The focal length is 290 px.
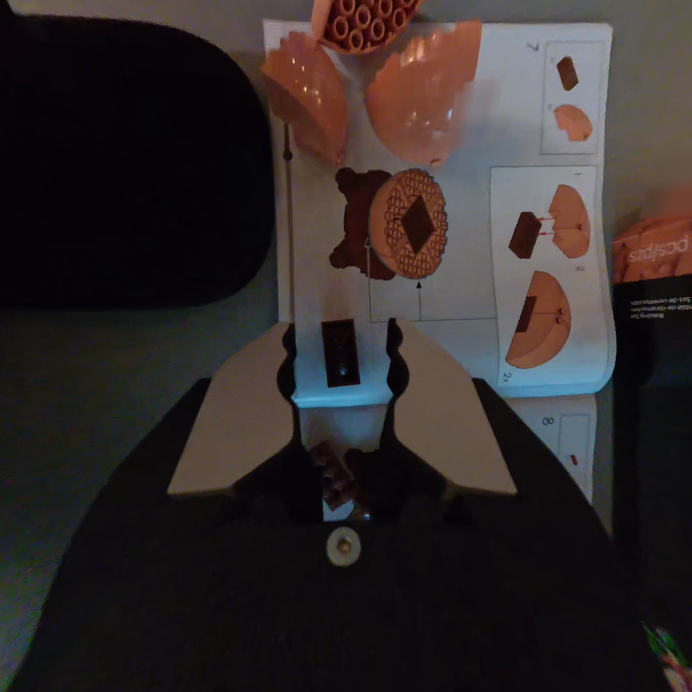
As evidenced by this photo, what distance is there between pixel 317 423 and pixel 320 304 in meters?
0.066

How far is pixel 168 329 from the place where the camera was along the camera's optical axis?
0.155m

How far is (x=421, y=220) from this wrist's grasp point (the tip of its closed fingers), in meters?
0.071

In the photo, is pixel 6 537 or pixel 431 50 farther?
pixel 6 537

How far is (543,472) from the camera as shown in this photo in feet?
0.213

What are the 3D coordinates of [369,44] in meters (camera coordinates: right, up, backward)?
(0.011, 0.138, -0.133)

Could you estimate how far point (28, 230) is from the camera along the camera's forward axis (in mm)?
135

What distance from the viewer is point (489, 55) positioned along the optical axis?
0.491 feet

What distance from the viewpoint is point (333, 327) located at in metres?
0.151

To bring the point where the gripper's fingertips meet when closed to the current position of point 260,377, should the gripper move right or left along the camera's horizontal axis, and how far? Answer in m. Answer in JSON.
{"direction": "left", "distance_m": 0.026}

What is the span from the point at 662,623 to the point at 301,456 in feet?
0.661

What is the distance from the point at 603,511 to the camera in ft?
0.566

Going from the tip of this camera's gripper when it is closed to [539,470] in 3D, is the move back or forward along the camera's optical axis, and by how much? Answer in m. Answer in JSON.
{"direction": "back", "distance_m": 0.078}

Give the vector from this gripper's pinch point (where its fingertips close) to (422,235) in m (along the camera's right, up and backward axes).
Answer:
(0.042, 0.049, -0.012)

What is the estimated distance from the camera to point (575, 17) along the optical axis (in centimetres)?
15.0

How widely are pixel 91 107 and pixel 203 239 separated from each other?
2.89 inches

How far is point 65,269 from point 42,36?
0.100 m

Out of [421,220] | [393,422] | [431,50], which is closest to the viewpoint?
[393,422]

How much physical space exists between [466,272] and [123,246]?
17.2cm

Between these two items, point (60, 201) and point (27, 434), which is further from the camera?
point (27, 434)

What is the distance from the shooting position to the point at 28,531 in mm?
159

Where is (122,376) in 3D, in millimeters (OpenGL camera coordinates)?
(-120, -16, -156)

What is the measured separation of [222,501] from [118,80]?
0.184 m

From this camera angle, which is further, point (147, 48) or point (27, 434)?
point (27, 434)

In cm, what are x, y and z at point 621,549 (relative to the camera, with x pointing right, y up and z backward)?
(15.9, -11.8, -16.8)

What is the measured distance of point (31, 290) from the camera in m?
0.141

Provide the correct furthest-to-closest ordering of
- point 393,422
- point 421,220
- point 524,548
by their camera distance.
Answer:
point 421,220 → point 393,422 → point 524,548
